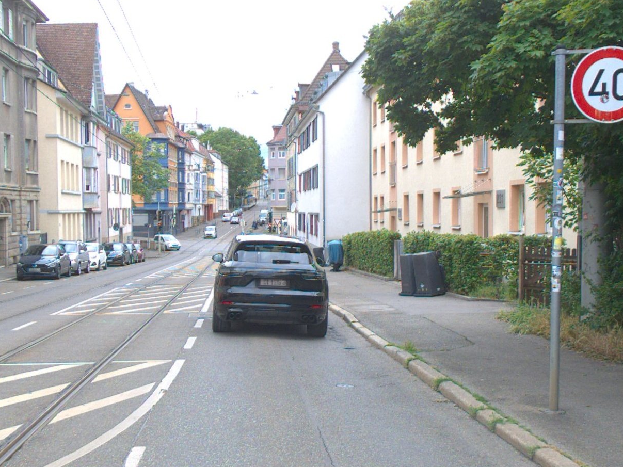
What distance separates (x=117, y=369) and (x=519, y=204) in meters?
17.0

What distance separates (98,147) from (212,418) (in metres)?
64.0

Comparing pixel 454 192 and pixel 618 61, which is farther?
pixel 454 192

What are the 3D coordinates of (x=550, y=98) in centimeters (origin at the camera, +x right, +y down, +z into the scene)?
(281, -151, 1000)

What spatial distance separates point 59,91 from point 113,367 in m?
45.2

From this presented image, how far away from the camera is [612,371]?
9096mm

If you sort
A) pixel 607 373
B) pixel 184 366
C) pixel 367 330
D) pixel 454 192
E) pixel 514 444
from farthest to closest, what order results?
1. pixel 454 192
2. pixel 367 330
3. pixel 184 366
4. pixel 607 373
5. pixel 514 444

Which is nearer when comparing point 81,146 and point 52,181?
point 52,181

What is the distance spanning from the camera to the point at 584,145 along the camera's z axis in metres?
10.9

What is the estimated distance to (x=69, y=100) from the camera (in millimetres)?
54752

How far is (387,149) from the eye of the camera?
4435 centimetres

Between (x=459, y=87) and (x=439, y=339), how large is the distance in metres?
3.41

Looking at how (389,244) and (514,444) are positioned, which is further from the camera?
(389,244)

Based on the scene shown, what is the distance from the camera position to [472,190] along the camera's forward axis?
26.2 meters

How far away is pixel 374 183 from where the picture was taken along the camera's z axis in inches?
1924

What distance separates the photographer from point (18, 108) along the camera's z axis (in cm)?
4460

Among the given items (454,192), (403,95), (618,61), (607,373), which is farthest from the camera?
(454,192)

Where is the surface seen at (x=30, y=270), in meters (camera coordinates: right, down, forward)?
(-11.66, 1.45, 34.02)

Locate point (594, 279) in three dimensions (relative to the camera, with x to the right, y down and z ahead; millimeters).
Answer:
(4036, 628, 12085)

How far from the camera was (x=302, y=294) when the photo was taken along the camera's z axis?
13.3m

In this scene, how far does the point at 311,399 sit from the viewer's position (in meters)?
8.23

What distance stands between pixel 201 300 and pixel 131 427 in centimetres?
1373

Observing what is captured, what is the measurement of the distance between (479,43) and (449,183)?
22.4m
